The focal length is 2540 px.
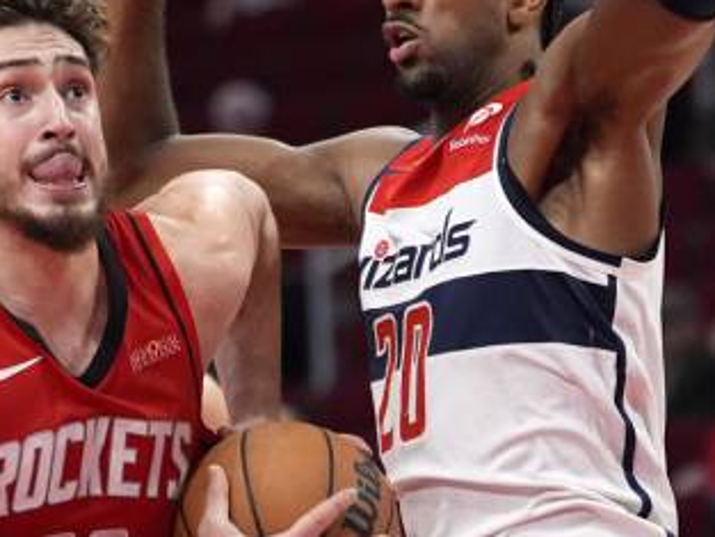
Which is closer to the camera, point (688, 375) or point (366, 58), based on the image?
point (688, 375)

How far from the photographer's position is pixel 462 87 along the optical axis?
4914 mm

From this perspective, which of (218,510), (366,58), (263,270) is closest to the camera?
(218,510)

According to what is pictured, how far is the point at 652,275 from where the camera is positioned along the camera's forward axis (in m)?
4.62

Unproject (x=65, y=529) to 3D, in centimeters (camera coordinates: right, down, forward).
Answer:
(-51, 46, 443)

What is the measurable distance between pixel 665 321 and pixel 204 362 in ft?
22.6

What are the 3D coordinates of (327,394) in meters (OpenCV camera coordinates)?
(-0.14, 0.60, 12.14)

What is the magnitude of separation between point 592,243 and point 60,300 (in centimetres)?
96

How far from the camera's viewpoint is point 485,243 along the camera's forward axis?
457cm

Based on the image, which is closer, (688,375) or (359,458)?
(359,458)

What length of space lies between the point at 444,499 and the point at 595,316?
0.43 metres

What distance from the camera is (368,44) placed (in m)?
15.3

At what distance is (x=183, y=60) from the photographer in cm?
1605

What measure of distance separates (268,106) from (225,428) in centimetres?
1055

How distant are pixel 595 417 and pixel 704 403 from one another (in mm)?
6870

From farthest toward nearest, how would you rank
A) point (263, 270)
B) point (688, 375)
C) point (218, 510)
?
1. point (688, 375)
2. point (263, 270)
3. point (218, 510)

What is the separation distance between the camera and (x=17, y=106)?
449cm

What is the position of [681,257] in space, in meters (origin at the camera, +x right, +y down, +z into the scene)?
(1.60, -0.06, 12.62)

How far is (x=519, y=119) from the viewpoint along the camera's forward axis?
4625 mm

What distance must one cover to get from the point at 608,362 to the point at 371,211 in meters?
0.62

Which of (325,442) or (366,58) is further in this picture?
(366,58)

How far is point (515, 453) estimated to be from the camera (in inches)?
178

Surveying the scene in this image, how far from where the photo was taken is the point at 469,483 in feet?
15.0
